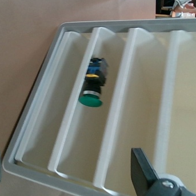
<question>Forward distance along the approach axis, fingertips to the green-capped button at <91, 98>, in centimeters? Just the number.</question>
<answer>19.1</answer>
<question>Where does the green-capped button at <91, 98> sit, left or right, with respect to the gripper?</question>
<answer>right</answer>
